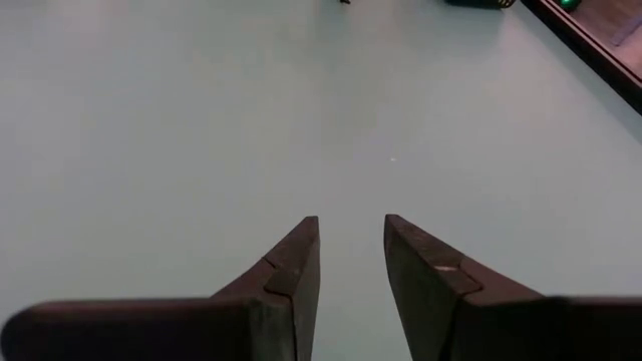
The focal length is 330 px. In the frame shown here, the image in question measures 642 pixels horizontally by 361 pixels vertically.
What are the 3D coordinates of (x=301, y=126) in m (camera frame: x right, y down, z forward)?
(-0.013, -0.040, 0.234)

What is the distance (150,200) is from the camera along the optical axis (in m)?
0.181

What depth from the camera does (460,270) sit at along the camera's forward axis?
6.8cm

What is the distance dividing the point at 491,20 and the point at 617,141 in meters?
0.201

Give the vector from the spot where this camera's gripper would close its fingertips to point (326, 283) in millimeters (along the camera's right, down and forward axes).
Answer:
(-7, 33, 58)

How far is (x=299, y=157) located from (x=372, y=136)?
0.194ft

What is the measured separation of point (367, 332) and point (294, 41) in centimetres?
25.2

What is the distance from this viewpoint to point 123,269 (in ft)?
0.514

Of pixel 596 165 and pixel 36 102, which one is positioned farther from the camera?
pixel 596 165

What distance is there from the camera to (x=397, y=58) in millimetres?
308

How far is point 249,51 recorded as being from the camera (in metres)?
0.280

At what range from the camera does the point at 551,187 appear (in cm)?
23.5

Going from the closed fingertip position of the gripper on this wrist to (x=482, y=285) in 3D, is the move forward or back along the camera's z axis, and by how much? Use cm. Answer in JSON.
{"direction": "back", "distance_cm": 4.8}

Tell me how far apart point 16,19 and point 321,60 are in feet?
0.809

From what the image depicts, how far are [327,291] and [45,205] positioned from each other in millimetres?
155

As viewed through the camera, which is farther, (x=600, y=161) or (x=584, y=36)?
(x=584, y=36)

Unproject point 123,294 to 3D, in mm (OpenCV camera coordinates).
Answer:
(-91, 52, 150)

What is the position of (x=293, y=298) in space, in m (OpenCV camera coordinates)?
(-0.005, 0.022, 0.060)

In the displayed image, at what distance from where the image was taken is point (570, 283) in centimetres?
18.8

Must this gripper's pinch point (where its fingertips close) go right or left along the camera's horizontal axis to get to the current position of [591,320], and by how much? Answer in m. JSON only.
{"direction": "right", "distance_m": 0.018}

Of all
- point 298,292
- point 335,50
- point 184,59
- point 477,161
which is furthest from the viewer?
point 335,50

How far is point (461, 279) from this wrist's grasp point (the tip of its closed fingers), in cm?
4.8

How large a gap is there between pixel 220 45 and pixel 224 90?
0.062 m

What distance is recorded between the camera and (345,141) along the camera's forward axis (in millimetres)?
231

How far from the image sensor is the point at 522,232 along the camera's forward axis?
0.206 m

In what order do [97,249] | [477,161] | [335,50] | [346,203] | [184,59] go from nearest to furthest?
[97,249] → [346,203] → [477,161] → [184,59] → [335,50]

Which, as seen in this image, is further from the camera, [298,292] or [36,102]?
[36,102]
